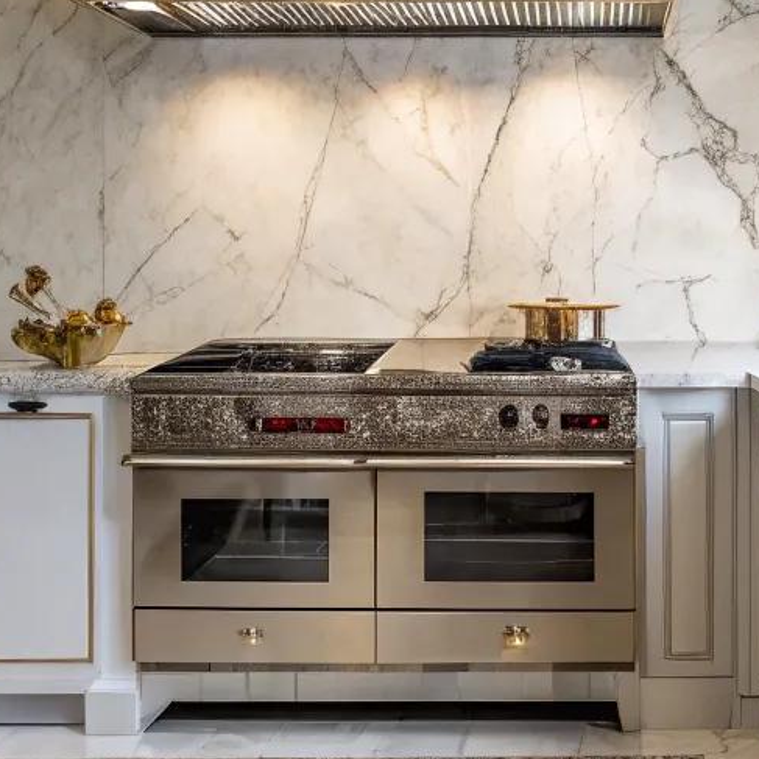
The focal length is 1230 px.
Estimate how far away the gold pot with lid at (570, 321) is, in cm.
325.2
